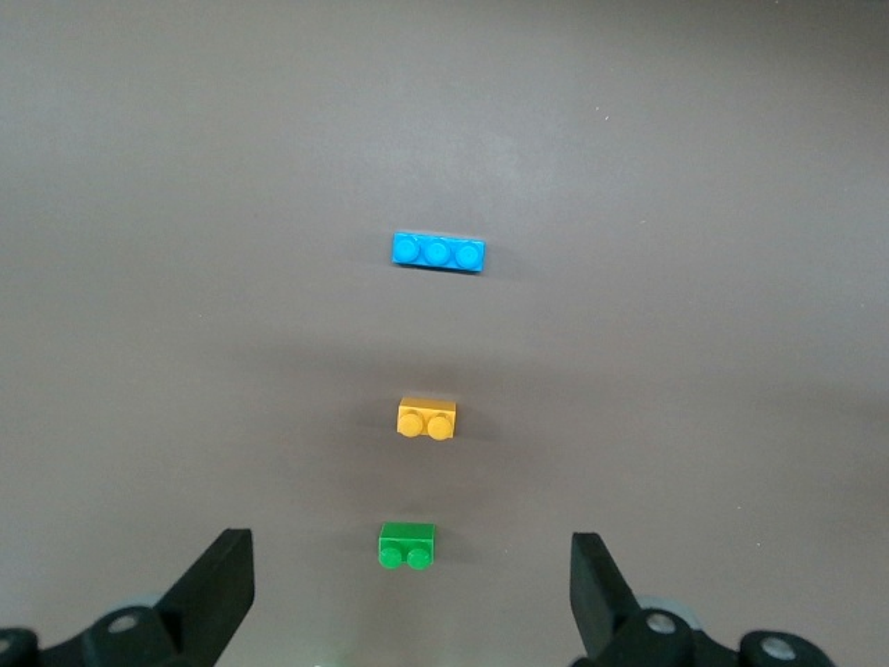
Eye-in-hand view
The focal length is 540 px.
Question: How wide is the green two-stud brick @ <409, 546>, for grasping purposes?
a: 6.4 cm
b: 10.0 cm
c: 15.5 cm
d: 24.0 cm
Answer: a: 6.4 cm

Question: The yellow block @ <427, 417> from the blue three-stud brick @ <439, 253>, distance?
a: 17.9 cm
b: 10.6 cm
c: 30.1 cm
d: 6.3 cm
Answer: a: 17.9 cm

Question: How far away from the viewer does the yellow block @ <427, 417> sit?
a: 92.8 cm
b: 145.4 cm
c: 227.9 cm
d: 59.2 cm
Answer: d: 59.2 cm

